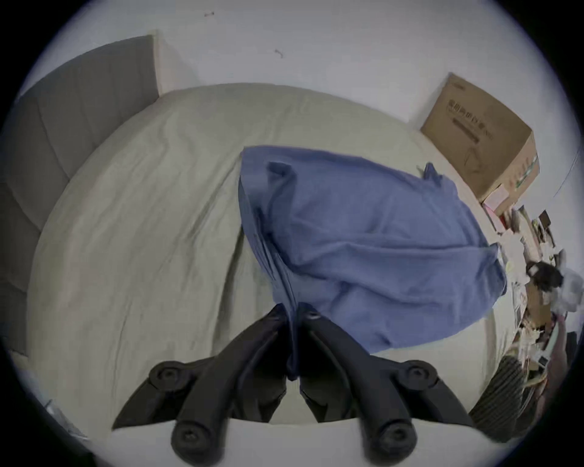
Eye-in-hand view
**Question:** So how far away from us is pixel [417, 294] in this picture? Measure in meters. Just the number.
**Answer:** 0.173

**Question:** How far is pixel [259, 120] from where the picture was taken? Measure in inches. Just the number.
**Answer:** 13.3

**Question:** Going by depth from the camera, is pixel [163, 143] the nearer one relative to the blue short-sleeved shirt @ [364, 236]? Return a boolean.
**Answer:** False

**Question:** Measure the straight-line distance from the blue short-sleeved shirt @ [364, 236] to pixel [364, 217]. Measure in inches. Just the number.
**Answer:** 1.3

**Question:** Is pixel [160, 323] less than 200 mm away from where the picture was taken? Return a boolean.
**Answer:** True

